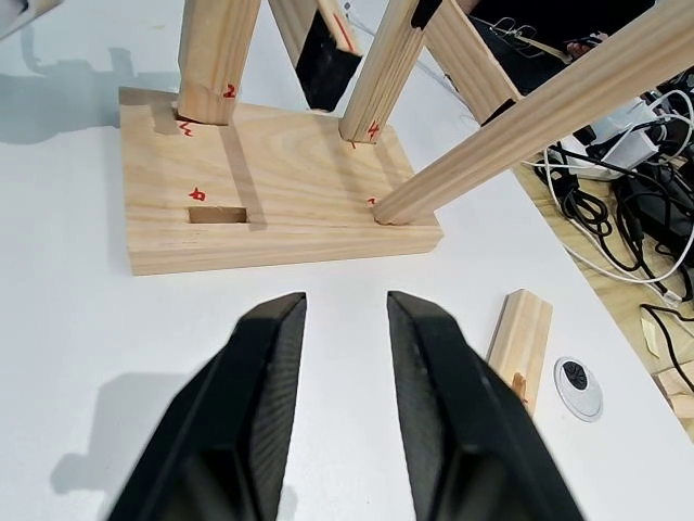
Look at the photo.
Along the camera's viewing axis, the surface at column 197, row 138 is 235 mm out.
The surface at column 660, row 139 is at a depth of 539 mm.
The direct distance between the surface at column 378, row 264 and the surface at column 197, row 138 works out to 167 mm.
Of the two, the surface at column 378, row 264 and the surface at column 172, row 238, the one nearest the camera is the surface at column 172, row 238.
